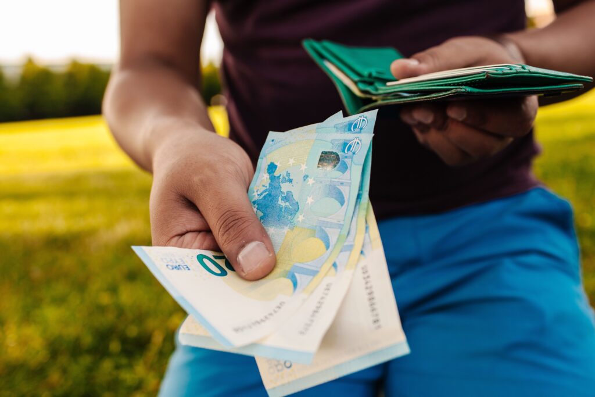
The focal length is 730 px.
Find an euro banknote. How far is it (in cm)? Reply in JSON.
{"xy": [321, 298], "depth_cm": 37.6}
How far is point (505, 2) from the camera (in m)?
0.549
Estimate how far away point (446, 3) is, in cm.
53.8
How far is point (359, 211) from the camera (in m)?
0.397
